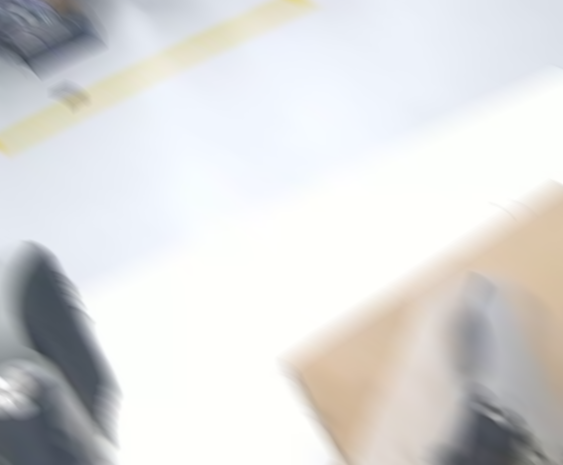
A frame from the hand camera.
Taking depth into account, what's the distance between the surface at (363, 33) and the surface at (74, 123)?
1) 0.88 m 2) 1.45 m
2) 1.45 m
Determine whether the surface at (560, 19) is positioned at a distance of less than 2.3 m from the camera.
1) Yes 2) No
1) Yes
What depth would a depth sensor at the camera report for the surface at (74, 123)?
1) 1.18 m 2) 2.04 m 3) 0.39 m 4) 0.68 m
2) 2.04 m
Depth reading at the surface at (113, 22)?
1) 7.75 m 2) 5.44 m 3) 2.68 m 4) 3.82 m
3) 2.68 m
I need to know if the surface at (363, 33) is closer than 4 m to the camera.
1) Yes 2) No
1) Yes
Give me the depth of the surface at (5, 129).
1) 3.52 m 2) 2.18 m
2) 2.18 m
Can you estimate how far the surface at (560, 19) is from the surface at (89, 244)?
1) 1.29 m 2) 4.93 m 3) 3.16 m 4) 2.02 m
4) 2.02 m
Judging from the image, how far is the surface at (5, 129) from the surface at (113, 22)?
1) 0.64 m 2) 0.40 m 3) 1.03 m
3) 1.03 m
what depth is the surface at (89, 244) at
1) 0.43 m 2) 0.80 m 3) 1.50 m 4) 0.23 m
3) 1.50 m
